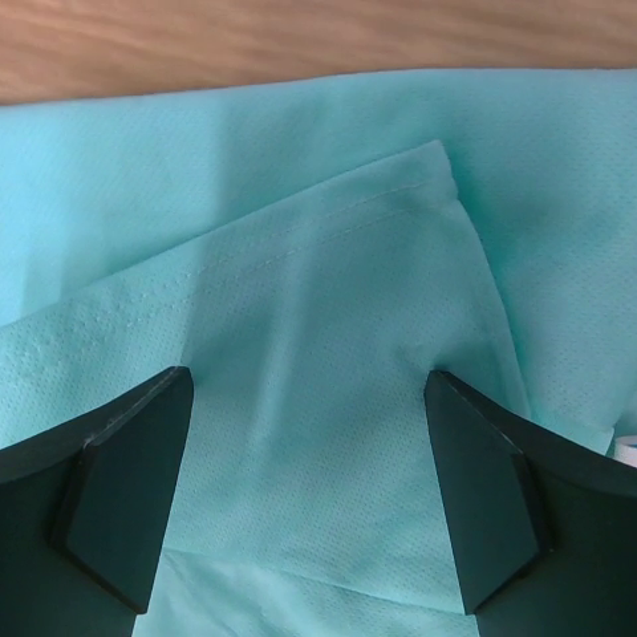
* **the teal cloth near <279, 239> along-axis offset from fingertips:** 0.029 m.
